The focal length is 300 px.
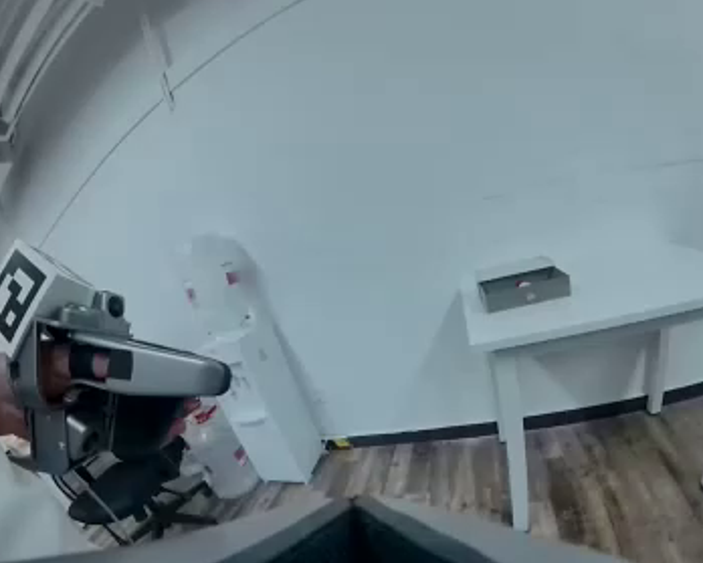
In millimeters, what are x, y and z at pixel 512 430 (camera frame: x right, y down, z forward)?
(404, 356, 641)

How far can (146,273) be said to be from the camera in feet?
5.231

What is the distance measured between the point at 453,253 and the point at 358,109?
64.5 cm

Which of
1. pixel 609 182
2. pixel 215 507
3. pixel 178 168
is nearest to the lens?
pixel 609 182

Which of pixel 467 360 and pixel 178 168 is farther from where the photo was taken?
pixel 178 168

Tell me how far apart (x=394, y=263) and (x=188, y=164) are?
1081 mm

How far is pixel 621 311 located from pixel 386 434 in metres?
1.134

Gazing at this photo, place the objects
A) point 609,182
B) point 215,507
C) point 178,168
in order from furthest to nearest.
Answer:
point 178,168 → point 215,507 → point 609,182

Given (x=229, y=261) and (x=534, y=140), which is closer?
(x=534, y=140)

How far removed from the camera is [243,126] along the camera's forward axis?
1.269m

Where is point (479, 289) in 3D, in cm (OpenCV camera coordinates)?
(35.7, 1.4, 82.1)

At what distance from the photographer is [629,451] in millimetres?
785

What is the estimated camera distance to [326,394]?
1.387 m

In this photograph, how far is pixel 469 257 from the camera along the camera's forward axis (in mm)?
1107

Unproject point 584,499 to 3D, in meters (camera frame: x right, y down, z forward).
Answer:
(0.794, 0.685, 0.694)

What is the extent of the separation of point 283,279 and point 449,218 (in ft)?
2.383

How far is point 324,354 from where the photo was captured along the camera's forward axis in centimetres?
134.9

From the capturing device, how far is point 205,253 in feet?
4.060

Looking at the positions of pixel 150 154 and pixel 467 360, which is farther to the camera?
pixel 150 154

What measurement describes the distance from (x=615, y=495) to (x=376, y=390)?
1.029 metres

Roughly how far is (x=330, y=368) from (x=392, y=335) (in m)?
0.339

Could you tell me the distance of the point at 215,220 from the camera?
139.2 centimetres

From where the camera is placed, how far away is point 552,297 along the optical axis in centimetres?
69.3
